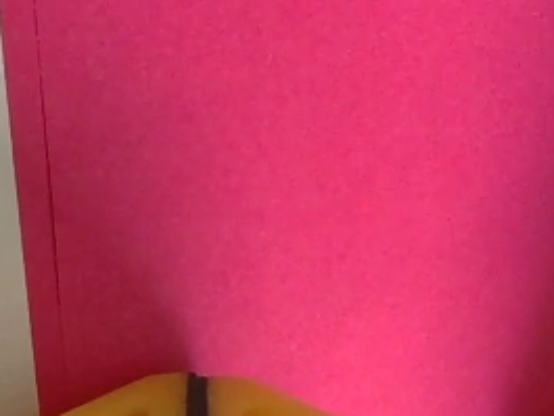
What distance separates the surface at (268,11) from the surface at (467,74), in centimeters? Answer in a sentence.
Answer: A straight line from the surface at (268,11) to the surface at (467,74) would be 4 cm long.
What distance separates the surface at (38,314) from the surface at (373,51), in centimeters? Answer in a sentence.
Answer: A straight line from the surface at (38,314) to the surface at (373,51) would be 5 cm long.
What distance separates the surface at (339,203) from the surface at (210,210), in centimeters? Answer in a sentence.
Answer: A straight line from the surface at (339,203) to the surface at (210,210) would be 2 cm long.
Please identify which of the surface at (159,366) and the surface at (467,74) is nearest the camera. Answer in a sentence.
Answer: From the camera's viewpoint, the closer of the surface at (159,366) and the surface at (467,74) is the surface at (159,366).
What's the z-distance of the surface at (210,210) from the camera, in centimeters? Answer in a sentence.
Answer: The estimated depth of the surface at (210,210) from the camera is 9 cm.
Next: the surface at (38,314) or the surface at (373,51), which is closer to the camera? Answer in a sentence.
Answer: Of the surface at (38,314) and the surface at (373,51), the shallower in depth is the surface at (38,314).
